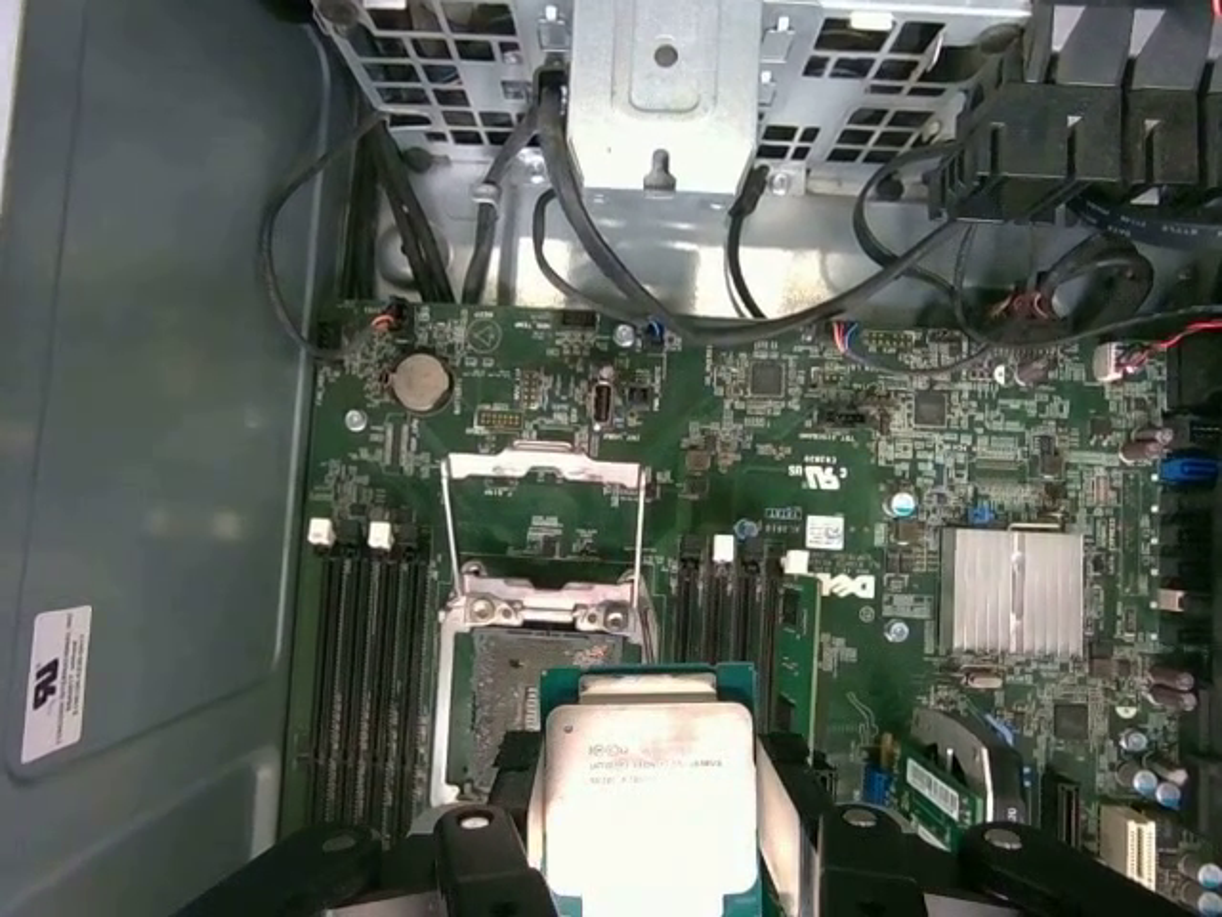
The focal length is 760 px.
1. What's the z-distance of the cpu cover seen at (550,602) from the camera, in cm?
About 25.8 cm
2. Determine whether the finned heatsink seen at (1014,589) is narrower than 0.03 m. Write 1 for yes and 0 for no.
0
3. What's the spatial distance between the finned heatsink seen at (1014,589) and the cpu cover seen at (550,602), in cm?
About 15.6 cm
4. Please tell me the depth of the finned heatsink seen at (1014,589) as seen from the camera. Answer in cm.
About 25.3 cm
